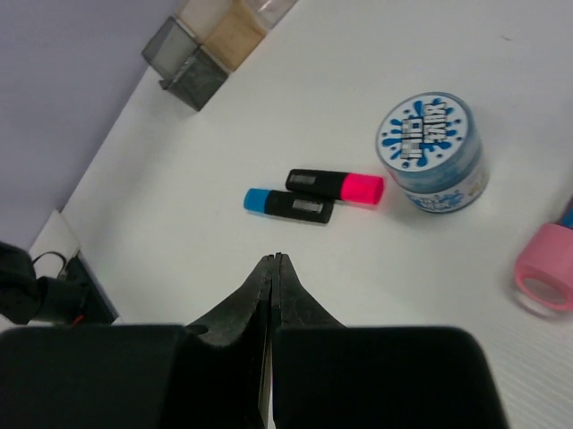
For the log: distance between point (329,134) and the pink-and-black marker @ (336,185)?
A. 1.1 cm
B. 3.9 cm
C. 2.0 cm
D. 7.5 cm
D

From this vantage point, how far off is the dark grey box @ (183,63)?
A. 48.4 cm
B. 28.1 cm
A

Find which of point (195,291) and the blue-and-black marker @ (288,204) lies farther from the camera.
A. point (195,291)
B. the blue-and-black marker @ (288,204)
A

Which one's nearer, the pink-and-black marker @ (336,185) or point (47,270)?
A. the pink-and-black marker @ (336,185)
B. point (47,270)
A

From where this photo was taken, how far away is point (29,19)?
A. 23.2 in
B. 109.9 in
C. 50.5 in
A

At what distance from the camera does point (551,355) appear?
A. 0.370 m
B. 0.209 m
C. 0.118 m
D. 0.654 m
B

